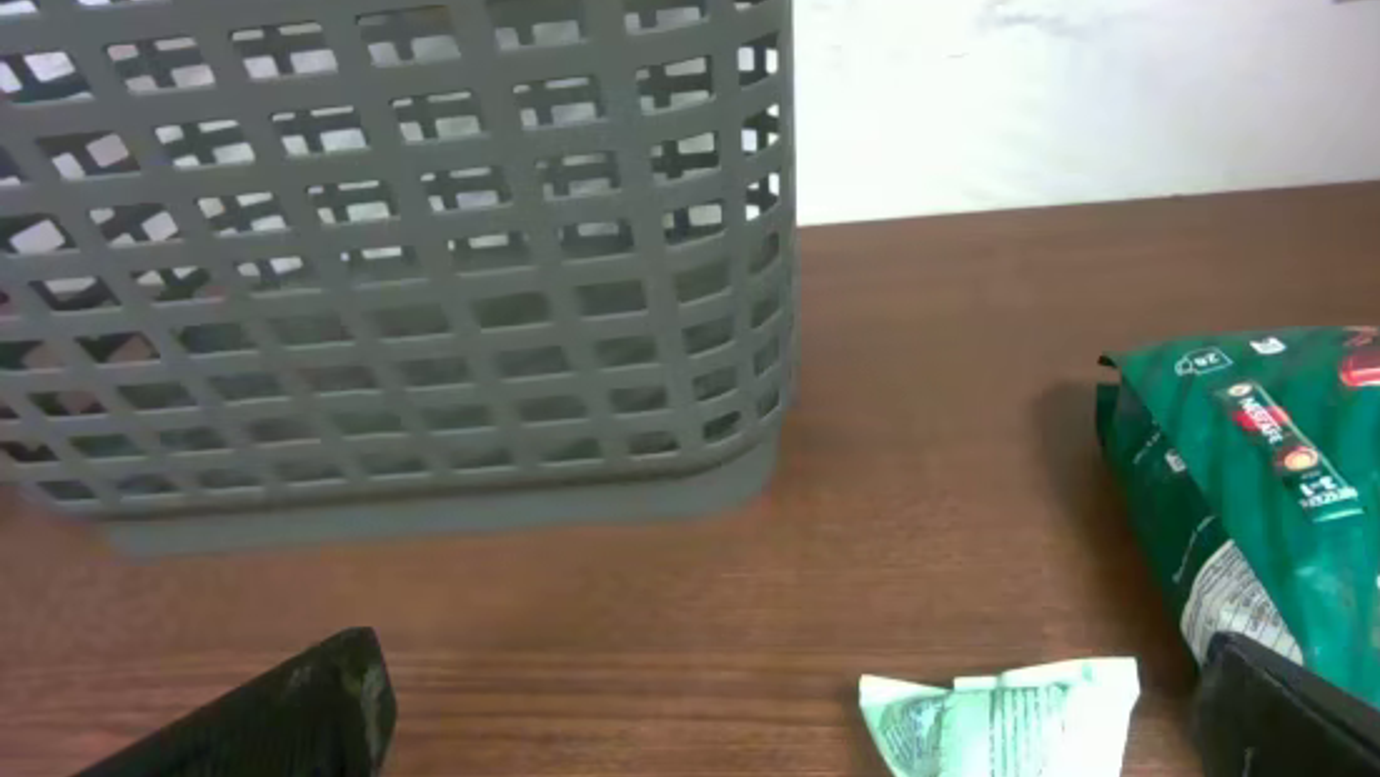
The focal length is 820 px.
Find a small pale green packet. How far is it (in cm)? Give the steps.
Position in the image: (1003, 733)
Endpoints: (875, 741), (1125, 741)
Apparent size = 1125 - 875 = 250 px
Actual size: about 7.1 cm
Depth = focal length * actual size / apparent size = 820 * 7.1 / 250 = 23.3 cm
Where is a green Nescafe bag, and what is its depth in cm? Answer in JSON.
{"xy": [1378, 515], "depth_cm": 23.1}
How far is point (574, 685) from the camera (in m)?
0.30
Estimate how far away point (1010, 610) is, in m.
0.30
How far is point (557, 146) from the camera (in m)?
0.25
